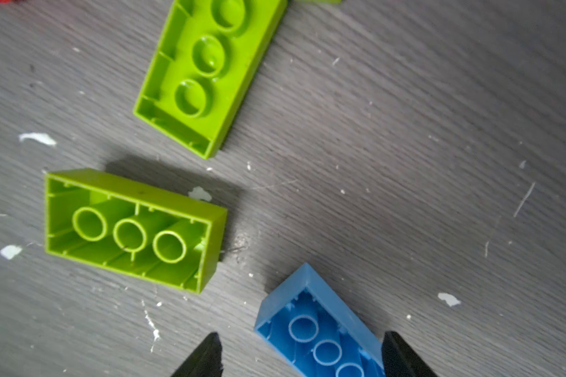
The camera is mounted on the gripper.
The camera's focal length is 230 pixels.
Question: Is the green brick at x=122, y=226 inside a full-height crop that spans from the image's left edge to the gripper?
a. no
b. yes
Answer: b

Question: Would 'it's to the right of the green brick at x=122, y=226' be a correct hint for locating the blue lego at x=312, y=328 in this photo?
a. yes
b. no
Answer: a

